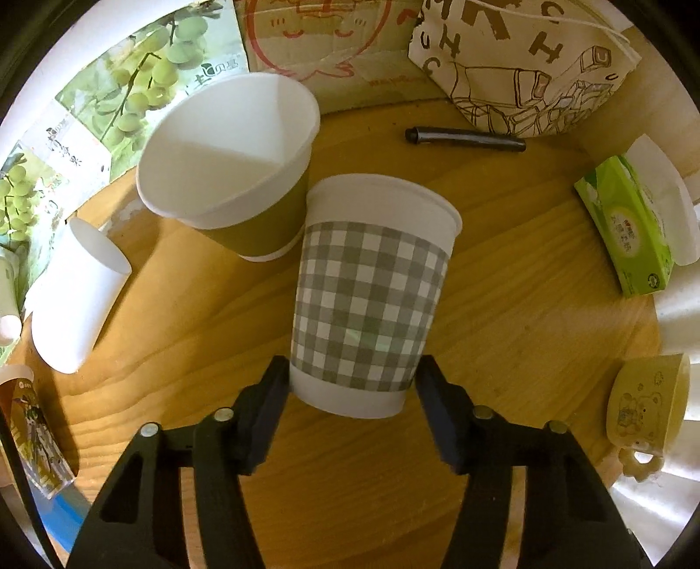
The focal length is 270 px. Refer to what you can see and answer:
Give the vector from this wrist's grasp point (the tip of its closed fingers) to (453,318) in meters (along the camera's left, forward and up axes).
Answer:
(-0.061, 0.021, 0.020)

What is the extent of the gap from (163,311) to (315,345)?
11.5 cm

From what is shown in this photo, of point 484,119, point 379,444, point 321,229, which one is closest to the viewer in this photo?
point 321,229

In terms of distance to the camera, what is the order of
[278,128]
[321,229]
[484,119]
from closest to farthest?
1. [278,128]
2. [321,229]
3. [484,119]

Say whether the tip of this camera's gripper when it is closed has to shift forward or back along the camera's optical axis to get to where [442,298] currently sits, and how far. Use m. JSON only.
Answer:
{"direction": "forward", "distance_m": 0.023}

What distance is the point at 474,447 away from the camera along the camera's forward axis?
0.064 metres

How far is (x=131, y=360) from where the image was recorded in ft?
0.434

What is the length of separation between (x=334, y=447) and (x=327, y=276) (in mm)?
101

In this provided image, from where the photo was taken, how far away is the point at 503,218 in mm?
168

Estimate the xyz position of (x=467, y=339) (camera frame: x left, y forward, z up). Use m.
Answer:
(-0.071, 0.150, -0.028)

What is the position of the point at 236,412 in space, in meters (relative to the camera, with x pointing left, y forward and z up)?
(0.038, 0.078, -0.040)

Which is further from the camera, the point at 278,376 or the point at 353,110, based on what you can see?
the point at 353,110

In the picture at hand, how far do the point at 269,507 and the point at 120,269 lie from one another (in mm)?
182

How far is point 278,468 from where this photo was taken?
0.129 meters

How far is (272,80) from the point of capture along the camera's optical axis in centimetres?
7.9

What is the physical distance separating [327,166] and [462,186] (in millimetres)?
95

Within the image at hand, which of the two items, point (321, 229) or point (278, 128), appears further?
point (321, 229)

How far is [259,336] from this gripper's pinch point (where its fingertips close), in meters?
0.053

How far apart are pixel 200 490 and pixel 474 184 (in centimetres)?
22.0

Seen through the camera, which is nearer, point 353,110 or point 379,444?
point 379,444

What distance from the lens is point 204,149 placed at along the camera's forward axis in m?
0.076

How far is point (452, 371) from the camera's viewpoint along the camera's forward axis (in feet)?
0.480

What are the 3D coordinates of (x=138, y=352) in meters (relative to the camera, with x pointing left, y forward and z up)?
(0.140, 0.134, -0.039)

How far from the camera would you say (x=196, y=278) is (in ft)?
0.478

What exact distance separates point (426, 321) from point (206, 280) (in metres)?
0.126

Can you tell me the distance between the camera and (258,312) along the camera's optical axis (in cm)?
14.5

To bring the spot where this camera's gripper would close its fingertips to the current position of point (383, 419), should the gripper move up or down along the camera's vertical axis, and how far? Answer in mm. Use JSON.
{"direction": "down", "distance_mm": 37}
